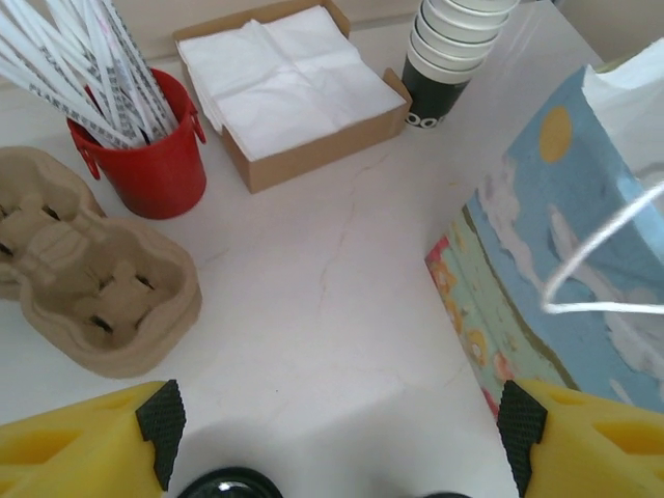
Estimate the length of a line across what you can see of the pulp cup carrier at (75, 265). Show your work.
True span ≈ 9.4 cm
Edge pixels: (34, 326), (109, 218)
Span in the image = sqrt((109 - 34)^2 + (326 - 218)^2) = 131 px
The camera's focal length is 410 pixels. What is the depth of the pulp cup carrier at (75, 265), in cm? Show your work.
Depth = focal length * true span / span in the image = 410 * 9.4 / 131 = 29.4 cm
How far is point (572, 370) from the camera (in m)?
0.260
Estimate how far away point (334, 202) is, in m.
0.461
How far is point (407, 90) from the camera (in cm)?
47.1
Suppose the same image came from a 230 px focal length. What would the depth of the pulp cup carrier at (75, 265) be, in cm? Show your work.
Depth = focal length * true span / span in the image = 230 * 9.4 / 131 = 16.5 cm
